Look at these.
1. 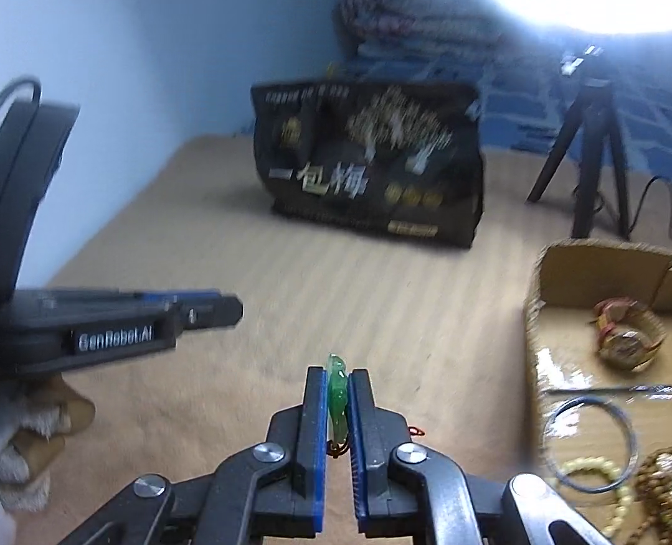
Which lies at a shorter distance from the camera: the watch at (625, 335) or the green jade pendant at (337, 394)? The green jade pendant, I think.
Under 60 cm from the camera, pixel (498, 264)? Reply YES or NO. YES
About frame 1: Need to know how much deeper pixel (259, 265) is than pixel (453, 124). Pixel (259, 265) is 8.3 cm farther back.
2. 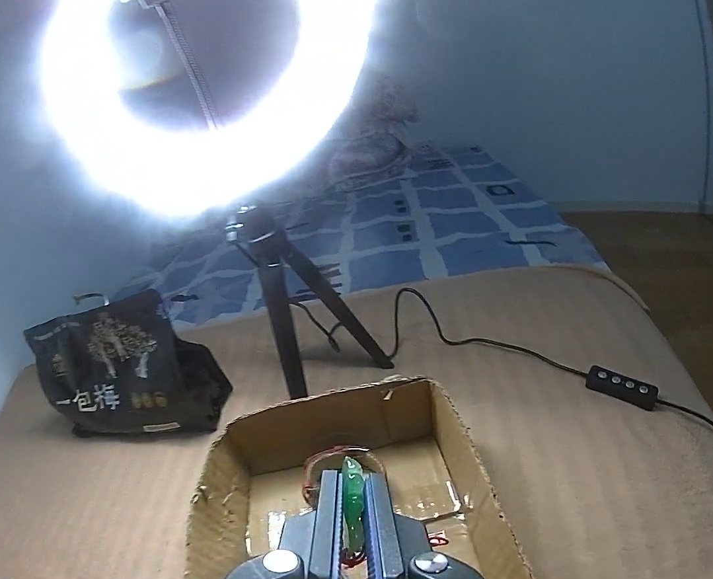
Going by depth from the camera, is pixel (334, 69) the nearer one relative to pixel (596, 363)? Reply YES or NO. YES
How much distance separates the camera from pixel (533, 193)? I'd say 84.3 cm.
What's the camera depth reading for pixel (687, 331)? Roughly 81.8 cm.
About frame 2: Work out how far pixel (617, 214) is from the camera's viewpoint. Somewhere near 150.2 cm.
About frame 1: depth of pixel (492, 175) Depth: 43.5 cm.
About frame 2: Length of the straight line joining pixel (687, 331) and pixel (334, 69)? Best guess: 109.2 cm.
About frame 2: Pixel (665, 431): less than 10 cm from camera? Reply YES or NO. NO
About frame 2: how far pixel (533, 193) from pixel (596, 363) It's about 60.2 cm.
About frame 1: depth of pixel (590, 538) Approximately 4.6 cm.
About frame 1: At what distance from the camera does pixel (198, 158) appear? Maybe 59.4 cm.
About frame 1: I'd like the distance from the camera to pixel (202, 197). The camera is 50.2 cm from pixel (202, 197).
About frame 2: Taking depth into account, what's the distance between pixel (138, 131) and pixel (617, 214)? They're about 180.6 cm apart.
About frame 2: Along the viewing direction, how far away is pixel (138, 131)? Close to 27.4 cm.
